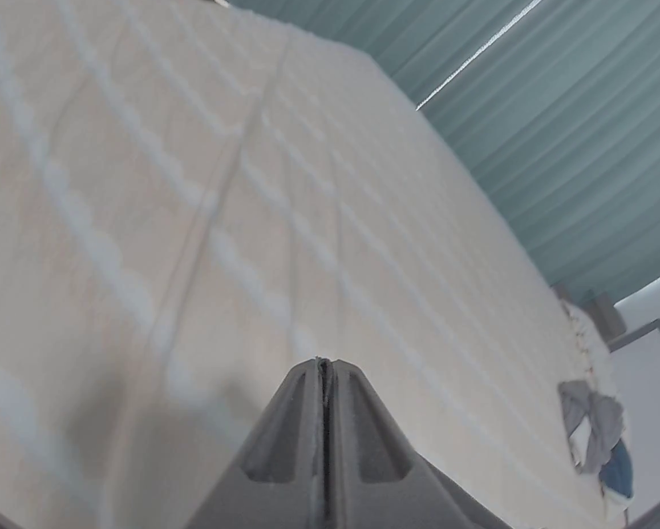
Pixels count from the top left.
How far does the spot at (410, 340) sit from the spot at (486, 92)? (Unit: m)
approximately 1.383m
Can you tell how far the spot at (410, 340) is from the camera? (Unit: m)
approximately 0.291m
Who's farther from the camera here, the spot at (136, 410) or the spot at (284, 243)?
the spot at (284, 243)
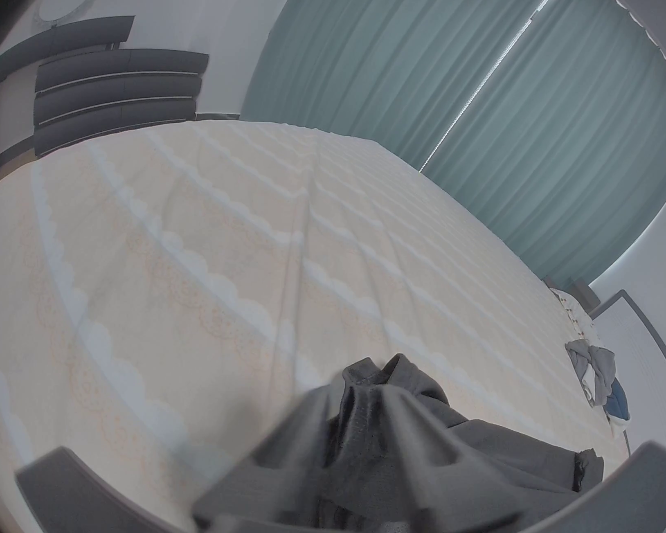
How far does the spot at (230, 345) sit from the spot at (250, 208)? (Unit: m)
approximately 0.145m
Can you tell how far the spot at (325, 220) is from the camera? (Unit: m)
approximately 0.249m
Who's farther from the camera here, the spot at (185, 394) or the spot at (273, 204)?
the spot at (273, 204)
